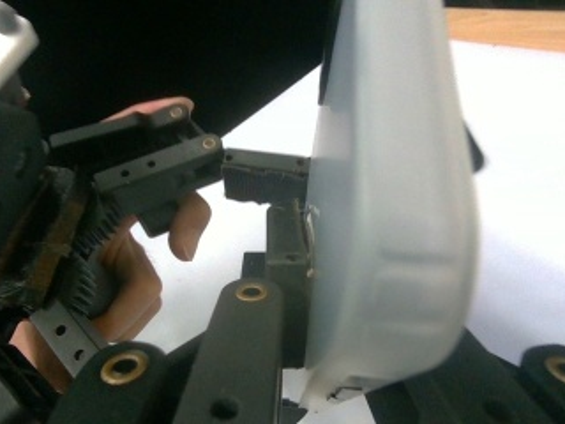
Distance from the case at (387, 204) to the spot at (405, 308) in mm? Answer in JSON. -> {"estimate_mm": 12}
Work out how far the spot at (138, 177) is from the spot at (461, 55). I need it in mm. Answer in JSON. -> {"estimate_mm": 399}
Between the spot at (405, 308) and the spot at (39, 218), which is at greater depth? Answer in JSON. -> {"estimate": "spot at (39, 218)"}
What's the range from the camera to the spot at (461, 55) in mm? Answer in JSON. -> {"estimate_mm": 414}
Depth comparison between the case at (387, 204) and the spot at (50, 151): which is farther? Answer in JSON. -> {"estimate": "spot at (50, 151)"}
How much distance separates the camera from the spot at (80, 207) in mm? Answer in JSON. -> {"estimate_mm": 131}
